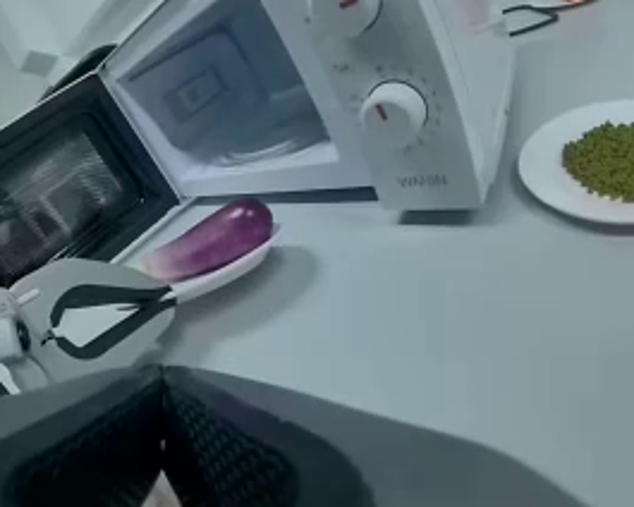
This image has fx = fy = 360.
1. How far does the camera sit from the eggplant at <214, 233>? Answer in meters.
0.279 m.
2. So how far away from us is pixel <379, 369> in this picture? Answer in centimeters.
22.4 cm.
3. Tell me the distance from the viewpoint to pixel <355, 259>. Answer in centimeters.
30.7 cm.
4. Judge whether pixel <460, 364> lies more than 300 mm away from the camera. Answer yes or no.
No.
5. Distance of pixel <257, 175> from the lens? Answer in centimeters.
40.9 cm.
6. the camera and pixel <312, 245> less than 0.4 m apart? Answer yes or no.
Yes.
